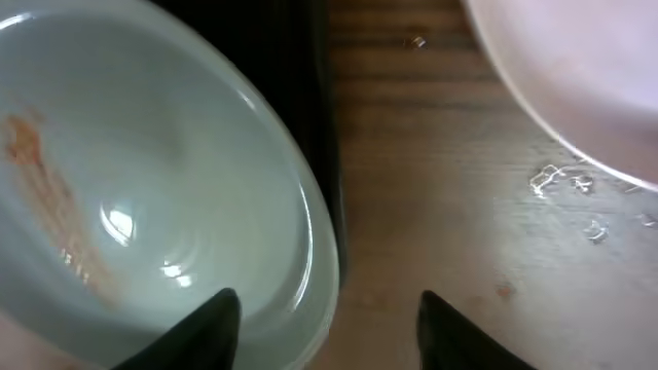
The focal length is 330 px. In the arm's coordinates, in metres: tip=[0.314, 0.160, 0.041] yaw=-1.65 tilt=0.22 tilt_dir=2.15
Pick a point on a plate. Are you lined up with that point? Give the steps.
Plate: pixel (162, 210)
Spot straight below the gripper: (348, 202)
Offset right in the picture ≈ -0.080 m
Offset up in the picture ≈ -0.008 m
Picture right, in the arm's axes = (cos(yaw), sin(yaw)) = (cos(-1.65), sin(-1.65)) = (-0.079, -0.997)
Picture up, in the arm's axes = (-sin(yaw), cos(yaw)) = (0.997, -0.079)
Move = offset right × picture right + offset up × picture up = -0.080 × (-0.079, -0.997) + (-0.008) × (0.997, -0.079) = (-0.002, 0.080) m
Target = tip + move = (0.314, 0.160) + (-0.002, 0.080) = (0.312, 0.240) m
Length of the move = √((-0.002)² + 0.080²) = 0.080 m
Lined up (within 0.02 m)? 0.080 ≥ 0.02, so no
